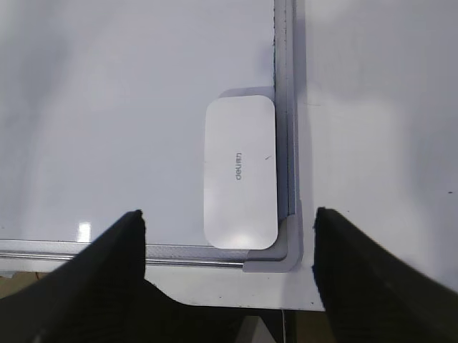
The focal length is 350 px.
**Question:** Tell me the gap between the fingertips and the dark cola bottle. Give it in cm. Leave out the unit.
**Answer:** not in this picture

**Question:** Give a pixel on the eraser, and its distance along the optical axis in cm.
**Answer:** (240, 171), 29.0 cm

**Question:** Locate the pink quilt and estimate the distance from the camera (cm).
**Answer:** not found

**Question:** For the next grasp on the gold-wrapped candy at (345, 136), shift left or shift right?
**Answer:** not in view

